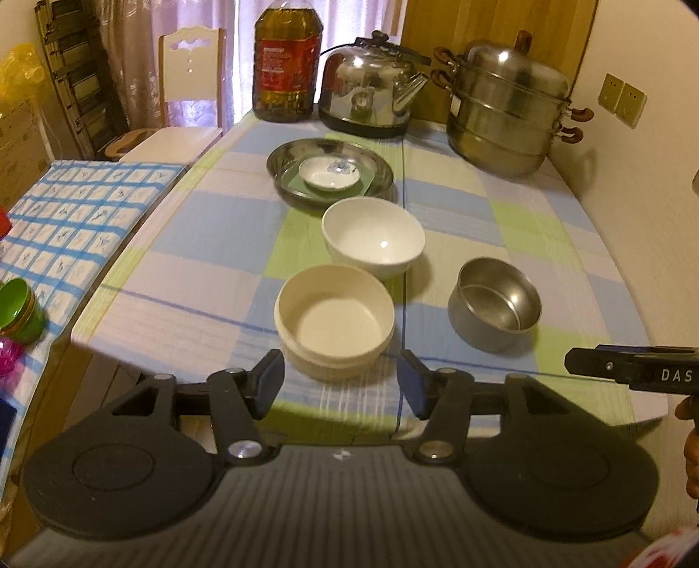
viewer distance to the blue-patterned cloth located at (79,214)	0.826 metres
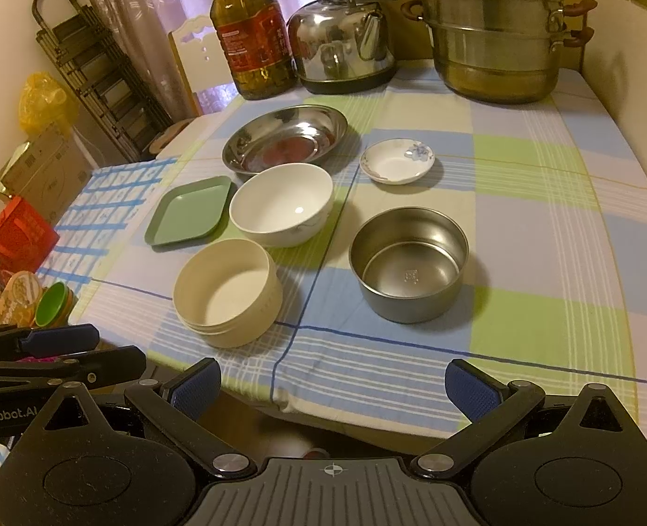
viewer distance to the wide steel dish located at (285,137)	0.588 metres
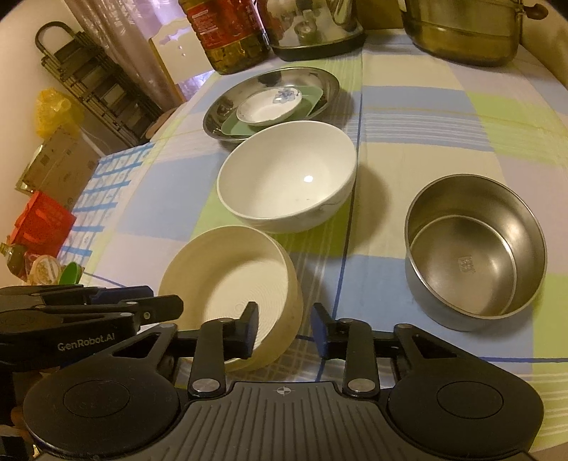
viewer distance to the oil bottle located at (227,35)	0.447 metres
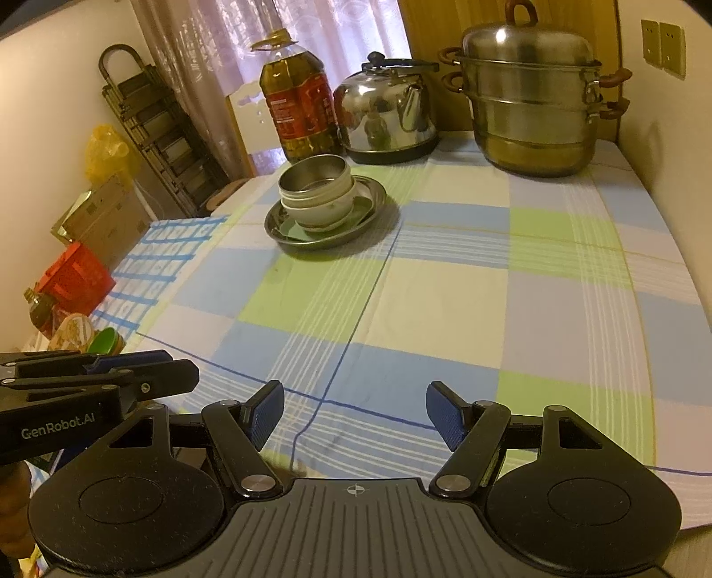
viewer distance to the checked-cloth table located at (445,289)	0.396 metres
